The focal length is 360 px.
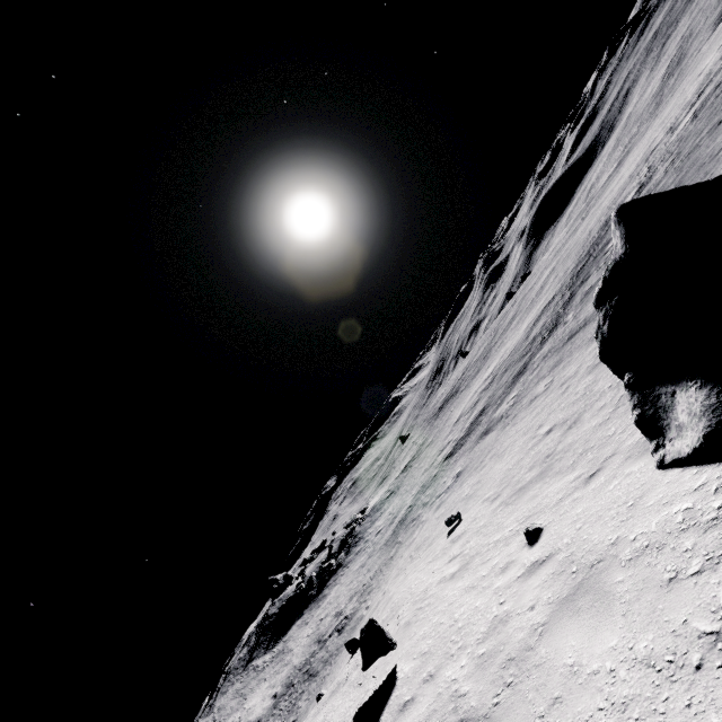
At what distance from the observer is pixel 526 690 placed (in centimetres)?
312

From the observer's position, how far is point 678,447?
3.96 meters

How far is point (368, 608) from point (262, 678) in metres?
19.4

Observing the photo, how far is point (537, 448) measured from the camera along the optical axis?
31.7 ft

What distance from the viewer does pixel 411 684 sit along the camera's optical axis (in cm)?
481

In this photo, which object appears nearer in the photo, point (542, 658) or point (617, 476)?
point (542, 658)

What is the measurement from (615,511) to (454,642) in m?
2.70

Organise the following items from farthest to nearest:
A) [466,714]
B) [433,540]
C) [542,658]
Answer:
[433,540] > [466,714] > [542,658]

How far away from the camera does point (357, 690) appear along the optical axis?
21.5ft

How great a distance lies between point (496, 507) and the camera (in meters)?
8.93

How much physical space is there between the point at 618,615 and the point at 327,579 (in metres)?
37.3

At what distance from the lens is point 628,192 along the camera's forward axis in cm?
1984

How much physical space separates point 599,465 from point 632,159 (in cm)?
2802

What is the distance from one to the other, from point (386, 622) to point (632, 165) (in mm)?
29233

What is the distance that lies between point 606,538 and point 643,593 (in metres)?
1.03

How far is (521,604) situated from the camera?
4.20 meters

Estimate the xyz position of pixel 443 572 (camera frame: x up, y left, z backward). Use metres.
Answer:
(-4.67, -1.83, -7.97)

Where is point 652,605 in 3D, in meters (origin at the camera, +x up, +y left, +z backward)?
(-1.86, -2.22, -2.75)

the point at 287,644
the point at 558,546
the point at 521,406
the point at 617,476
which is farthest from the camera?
the point at 287,644

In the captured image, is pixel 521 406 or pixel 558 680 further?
pixel 521 406

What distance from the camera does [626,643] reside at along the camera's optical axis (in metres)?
2.67

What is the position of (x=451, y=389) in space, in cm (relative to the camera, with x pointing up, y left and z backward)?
(-363, -1146, -4556)
